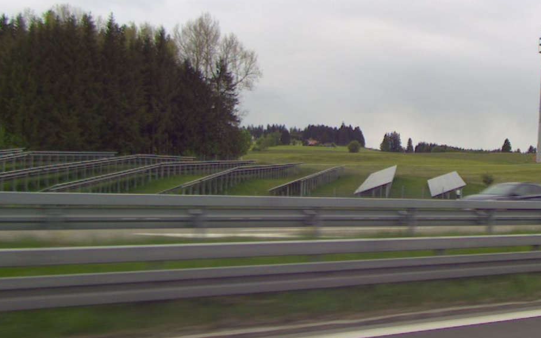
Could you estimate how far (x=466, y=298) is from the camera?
7545mm

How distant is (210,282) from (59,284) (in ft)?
4.87

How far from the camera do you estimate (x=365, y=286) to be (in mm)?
7402

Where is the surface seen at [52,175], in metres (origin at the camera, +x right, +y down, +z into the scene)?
(-23.81, 0.74, 68.96)

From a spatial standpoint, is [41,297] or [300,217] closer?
[41,297]

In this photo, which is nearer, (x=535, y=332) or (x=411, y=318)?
(x=535, y=332)

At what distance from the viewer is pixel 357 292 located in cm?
719

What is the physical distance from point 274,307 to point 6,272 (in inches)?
121

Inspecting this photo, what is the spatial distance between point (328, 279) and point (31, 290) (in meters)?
3.16

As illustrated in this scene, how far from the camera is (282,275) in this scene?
683 cm

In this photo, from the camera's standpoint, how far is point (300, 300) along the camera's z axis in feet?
22.3

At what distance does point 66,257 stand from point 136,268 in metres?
0.95

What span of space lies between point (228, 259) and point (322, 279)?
57.2 inches

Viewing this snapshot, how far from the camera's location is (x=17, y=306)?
575 cm

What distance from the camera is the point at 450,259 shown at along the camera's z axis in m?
7.77

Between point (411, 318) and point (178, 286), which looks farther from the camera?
point (411, 318)

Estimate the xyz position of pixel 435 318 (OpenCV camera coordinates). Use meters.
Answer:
(2.07, 1.79, 7.07)

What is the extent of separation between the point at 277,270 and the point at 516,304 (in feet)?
11.6

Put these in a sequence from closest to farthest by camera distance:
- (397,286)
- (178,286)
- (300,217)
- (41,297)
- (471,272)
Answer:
(41,297), (178,286), (397,286), (471,272), (300,217)

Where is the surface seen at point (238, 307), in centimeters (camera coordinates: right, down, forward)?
(-34, 147, 648)

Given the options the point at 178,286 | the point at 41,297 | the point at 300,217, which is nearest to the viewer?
the point at 41,297

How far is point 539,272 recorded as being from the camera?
8.50m

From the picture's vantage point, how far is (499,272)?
8350mm
